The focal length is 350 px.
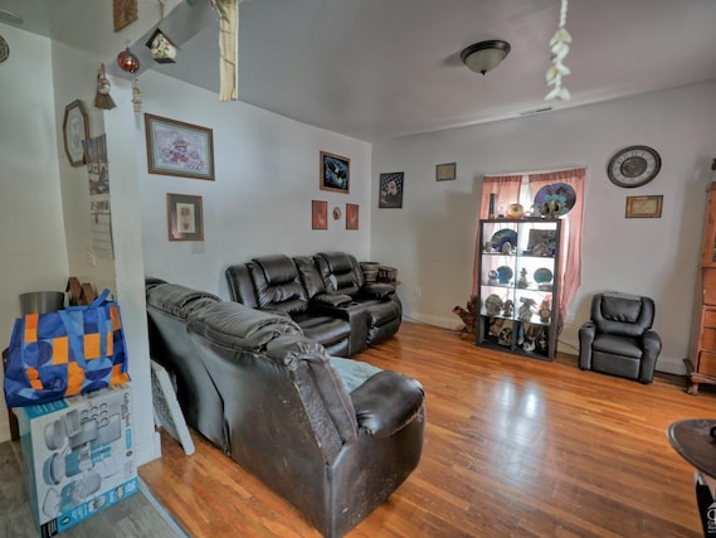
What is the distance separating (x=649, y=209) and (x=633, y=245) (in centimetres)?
35

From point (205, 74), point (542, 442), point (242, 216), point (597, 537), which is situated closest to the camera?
point (597, 537)

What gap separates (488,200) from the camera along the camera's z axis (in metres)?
4.08

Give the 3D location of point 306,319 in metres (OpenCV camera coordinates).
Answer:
(-0.52, 0.50, 3.46)

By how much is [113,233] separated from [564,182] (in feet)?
13.1

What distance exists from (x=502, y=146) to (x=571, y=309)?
200 cm

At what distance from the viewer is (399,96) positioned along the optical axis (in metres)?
3.25

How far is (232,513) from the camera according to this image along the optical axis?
5.44 ft

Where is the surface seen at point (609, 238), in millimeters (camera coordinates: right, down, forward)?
(2549, -307, 3568)

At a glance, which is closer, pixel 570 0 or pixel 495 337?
pixel 570 0

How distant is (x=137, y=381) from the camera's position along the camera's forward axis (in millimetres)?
1947

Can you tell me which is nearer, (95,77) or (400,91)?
(95,77)

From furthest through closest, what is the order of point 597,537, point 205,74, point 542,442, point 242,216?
point 242,216, point 205,74, point 542,442, point 597,537

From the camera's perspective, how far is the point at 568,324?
3860 millimetres

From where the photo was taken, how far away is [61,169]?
2.19 metres

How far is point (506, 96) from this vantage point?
3.23 meters

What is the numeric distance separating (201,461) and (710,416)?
359cm

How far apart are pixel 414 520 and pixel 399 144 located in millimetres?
4454

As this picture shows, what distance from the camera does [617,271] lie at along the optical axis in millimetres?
3560

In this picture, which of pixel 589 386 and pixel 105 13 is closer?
pixel 105 13

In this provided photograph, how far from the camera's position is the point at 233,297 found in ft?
11.0

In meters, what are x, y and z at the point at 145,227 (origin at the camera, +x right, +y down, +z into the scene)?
(-1.75, -0.34, 2.81)

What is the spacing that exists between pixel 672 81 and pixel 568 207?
1251mm
